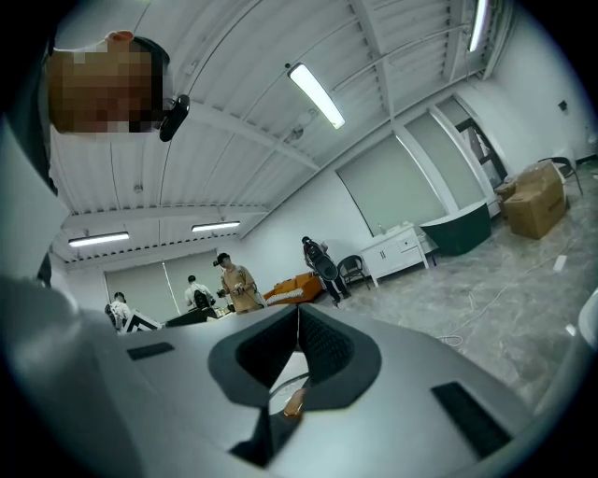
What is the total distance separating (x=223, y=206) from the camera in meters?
3.048

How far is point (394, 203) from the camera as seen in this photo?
2547 millimetres

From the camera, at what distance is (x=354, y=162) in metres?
2.903

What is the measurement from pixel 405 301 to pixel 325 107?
2.672 metres

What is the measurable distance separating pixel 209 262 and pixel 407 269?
18.069ft

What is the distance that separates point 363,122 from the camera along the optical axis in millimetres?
2279

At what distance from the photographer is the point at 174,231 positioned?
3026 millimetres

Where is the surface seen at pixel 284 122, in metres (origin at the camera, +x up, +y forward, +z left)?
(1.669, 1.763, 0.218)

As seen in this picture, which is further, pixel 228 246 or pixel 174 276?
pixel 228 246

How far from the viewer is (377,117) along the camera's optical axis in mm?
2137

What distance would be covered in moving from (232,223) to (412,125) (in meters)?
4.771

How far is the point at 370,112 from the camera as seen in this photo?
6.693 ft

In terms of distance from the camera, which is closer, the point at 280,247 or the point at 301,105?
the point at 301,105

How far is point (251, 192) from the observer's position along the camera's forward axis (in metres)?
3.151

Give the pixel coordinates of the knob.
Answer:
[294,403]

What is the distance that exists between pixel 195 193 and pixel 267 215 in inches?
91.78

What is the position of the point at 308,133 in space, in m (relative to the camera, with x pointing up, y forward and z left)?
(1.788, 2.177, -0.170)

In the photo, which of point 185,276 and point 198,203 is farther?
point 185,276
